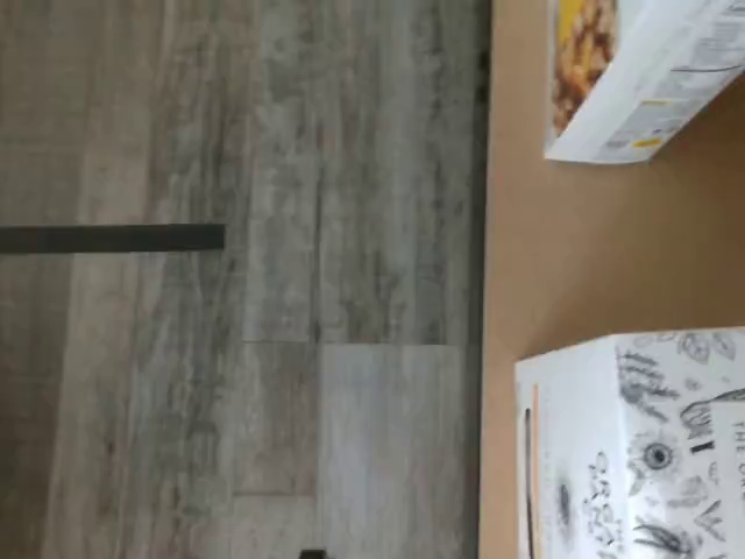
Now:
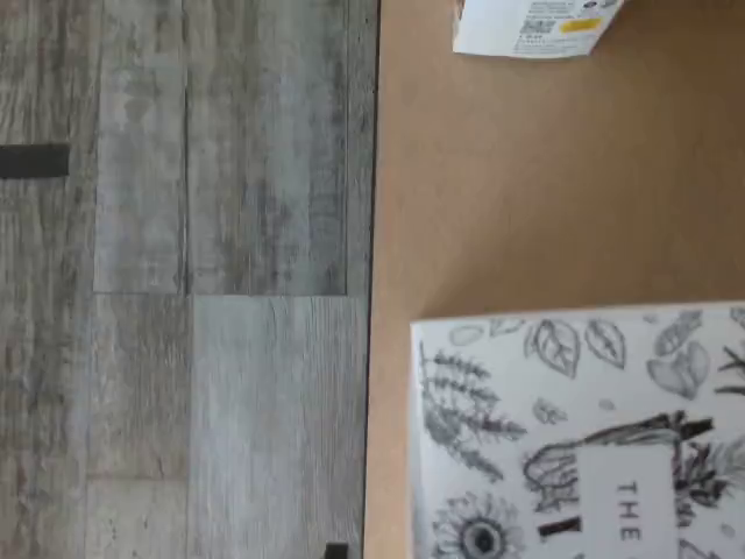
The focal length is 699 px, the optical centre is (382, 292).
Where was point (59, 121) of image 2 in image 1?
[218, 206]
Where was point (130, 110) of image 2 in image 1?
[275, 198]
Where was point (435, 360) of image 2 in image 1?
[625, 356]
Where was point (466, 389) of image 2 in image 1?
[645, 372]
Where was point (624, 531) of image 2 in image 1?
[738, 448]
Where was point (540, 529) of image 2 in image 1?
[691, 448]
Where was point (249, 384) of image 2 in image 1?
[367, 417]
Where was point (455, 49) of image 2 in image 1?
[546, 156]
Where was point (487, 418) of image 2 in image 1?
[658, 388]
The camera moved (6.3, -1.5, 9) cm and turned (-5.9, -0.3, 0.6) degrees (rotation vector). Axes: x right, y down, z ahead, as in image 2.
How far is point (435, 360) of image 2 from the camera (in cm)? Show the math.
Match in image 1: (625, 356)
Lens distortion: small
Without the rotation = (625, 356) rotated by (5.9, 0.3, -0.6) degrees = (628, 281)
Disparity in x = 628 - 435 = 193 px
Pixels from centre = 628 - 382 = 246 px
Depth = (focal length * move right - pixels from centre * move ahead) / disparity = (699 * 6.3 - 246 * 9) / 193 = (4403.7 - 2214) / 193 = 2189.7 / 193 = 11.3 cm
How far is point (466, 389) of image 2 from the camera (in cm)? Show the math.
Match in image 1: (645, 372)
Lens distortion: small
Without the rotation = (645, 372) rotated by (5.9, 0.3, -0.6) degrees = (648, 297)
Disparity in x = 648 - 466 = 182 px
Pixels from centre = 648 - 382 = 266 px
Depth = (focal length * move right - pixels from centre * move ahead) / disparity = (699 * 6.3 - 266 * 9) / 182 = (4403.7 - 2394) / 182 = 2009.7 / 182 = 11.0 cm
